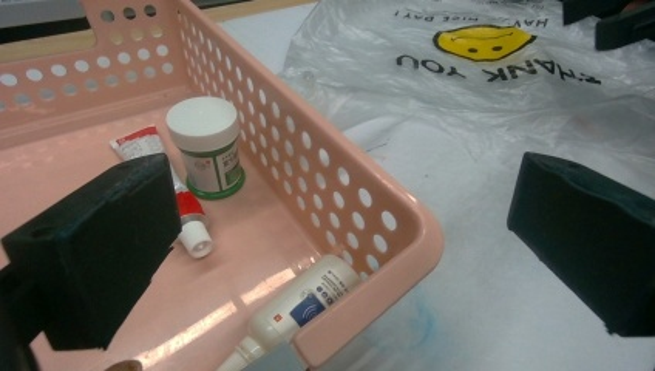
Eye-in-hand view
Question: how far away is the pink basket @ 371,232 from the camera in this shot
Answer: It's roughly 15.1 cm from the lens.

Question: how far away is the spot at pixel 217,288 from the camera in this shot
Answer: It's roughly 18.2 cm from the lens.

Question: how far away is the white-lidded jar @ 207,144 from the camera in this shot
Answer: It's roughly 18.9 cm from the lens.

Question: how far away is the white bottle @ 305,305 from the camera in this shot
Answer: It's roughly 14.8 cm from the lens.

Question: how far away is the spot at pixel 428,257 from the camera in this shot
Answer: It's roughly 11.1 cm from the lens.

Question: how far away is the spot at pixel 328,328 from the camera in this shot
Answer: It's roughly 9.3 cm from the lens.

